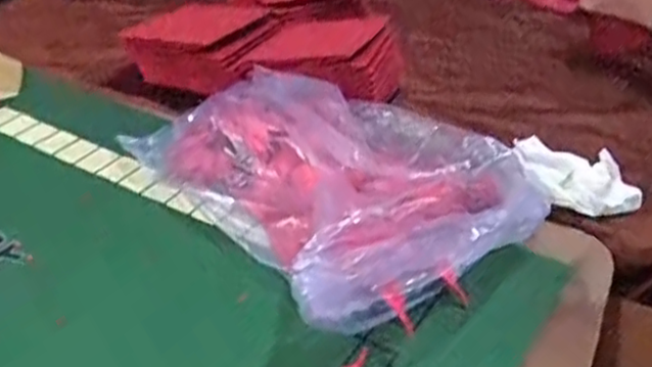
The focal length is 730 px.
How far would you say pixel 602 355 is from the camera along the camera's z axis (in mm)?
777

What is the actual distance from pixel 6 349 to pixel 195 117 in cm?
30.0

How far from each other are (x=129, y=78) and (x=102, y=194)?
0.23 m

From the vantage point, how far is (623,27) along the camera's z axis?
0.90m

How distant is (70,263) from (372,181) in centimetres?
27.0

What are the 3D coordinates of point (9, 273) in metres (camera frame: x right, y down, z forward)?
(-0.267, 0.076, 0.620)

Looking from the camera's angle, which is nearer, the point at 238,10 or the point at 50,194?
the point at 50,194

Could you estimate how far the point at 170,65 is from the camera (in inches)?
33.21

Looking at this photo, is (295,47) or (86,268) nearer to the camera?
(86,268)

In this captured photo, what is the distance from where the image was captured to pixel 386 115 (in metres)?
0.69

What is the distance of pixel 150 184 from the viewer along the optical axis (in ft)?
2.38

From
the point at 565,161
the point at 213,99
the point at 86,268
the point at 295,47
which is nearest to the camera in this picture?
the point at 86,268

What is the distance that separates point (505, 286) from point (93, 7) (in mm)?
724

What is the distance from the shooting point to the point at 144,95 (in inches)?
34.26

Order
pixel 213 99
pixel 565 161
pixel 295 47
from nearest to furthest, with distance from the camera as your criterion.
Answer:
pixel 565 161 → pixel 213 99 → pixel 295 47

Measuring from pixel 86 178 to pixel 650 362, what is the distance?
0.60 m

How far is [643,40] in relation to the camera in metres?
0.88

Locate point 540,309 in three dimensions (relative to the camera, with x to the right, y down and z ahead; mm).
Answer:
(168, 99, 569)

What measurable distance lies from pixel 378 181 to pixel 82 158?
0.35 meters

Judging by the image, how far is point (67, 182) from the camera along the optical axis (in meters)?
0.71

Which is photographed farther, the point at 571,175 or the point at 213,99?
the point at 213,99

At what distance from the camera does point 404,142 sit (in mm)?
679

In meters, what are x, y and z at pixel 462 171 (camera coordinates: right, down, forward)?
(0.118, -0.011, 0.625)
